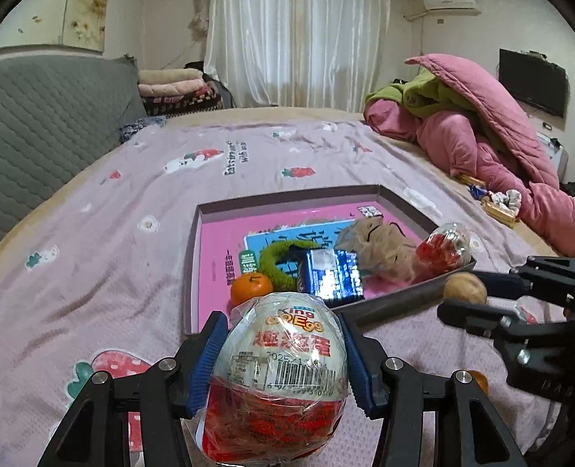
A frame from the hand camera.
What's the depth of the spot at [120, 92] in this frame?
Options: 163.7 centimeters | 267.3 centimeters | 100.2 centimeters | 436.6 centimeters
100.2 centimeters
What depth would a depth sensor at the camera report for the spot at [450, 366]?
Options: 33.7 centimeters | 15.6 centimeters
15.6 centimeters
distance the spot at [288, 85] and the spot at [450, 366]
Options: 87.6 centimeters | 289.0 centimeters | 130.4 centimeters | 194.1 centimeters
289.0 centimeters
If I'm looking through this camera, how far away is the spot at [109, 112]?
Options: 60.3 centimeters | 89.0 centimeters
89.0 centimeters
Is the distance from the camera to the spot at [384, 385] smaller than the distance from the camera to the spot at [84, 291]?
Options: Yes | No
Yes
please estimate depth for the spot at [216, 221]
Options: 34.3 centimeters | 70.0 centimeters
34.3 centimeters
Guess how far the spot at [288, 85] is from the lens.
Options: 240.9 centimeters | 469.3 centimeters
240.9 centimeters
